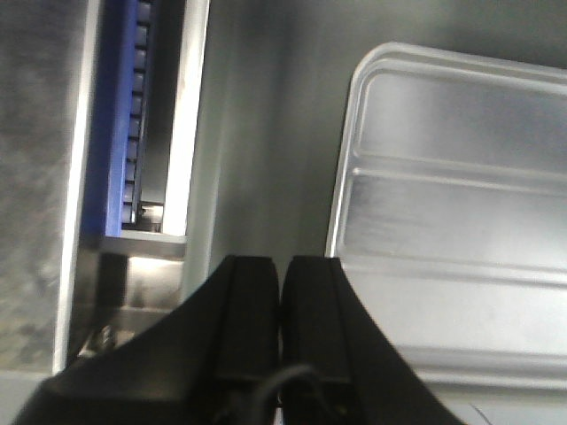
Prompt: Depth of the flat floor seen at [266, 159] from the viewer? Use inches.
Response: 7.9 inches or so.

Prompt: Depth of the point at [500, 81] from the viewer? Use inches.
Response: 8.1 inches or so.

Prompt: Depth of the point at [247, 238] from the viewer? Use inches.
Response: 7.9 inches or so.

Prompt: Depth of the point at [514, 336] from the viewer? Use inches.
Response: 8.8 inches or so.

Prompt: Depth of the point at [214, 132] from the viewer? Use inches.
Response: 7.8 inches or so.

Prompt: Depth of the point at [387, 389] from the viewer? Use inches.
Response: 2.5 inches or so.

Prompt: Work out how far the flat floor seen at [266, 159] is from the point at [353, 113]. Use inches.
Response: approx 1.8 inches

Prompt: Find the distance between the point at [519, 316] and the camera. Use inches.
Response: That's 8.8 inches.

